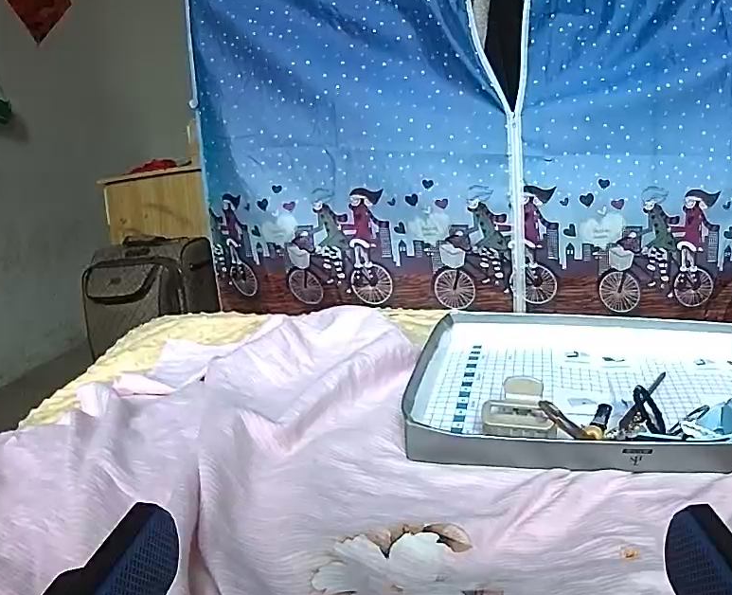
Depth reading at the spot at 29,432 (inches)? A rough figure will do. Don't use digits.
Seventeen inches
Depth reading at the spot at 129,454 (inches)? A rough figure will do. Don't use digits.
Sixteen inches
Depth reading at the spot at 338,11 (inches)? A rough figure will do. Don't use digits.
Forty-eight inches
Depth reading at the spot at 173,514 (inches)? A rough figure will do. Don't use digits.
Twelve inches
